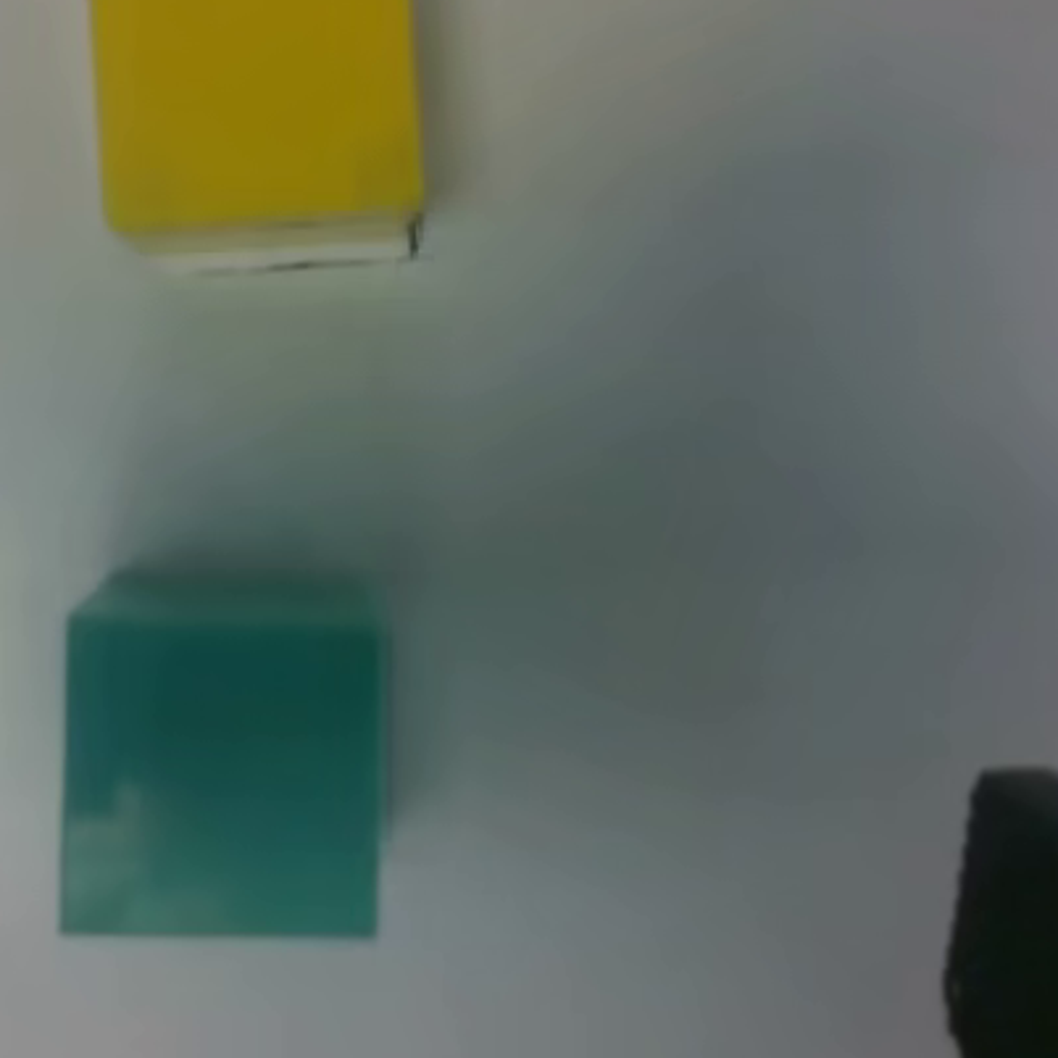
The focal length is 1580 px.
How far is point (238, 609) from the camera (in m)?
0.203
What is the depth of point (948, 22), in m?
0.235
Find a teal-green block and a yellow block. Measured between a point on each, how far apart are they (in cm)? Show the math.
Teal-green block: pixel (219, 751), depth ≈ 19.3 cm
Yellow block: pixel (251, 64), depth ≈ 19.3 cm
Difference in the image plane ≈ 8.4 cm
Depth difference = 19.3 - 19.3 = 0.0 cm
Total distance = √(difference in the image plane² + depth difference²) = √(8.4² + 0.0²) = 8.4 cm
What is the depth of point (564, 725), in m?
0.231
